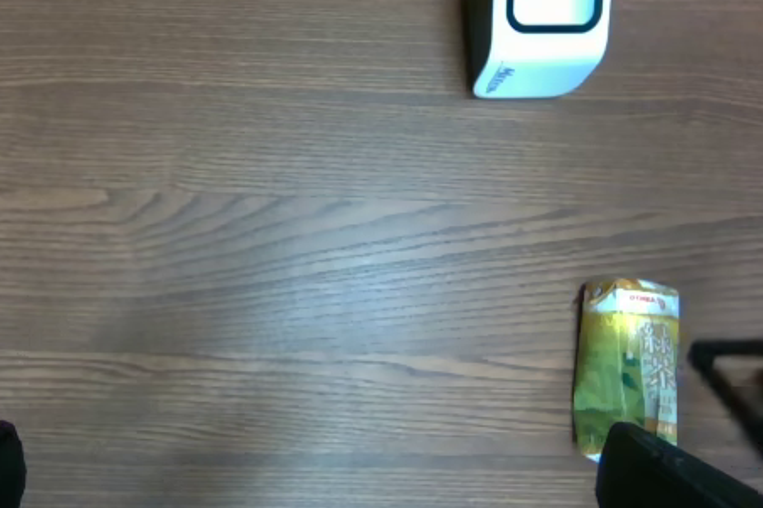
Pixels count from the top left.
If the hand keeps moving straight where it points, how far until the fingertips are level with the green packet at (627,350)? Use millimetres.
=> 256 mm
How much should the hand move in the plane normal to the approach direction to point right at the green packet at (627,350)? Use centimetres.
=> right: 23.6 cm, down: 16.0 cm
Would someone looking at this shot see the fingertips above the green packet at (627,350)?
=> no
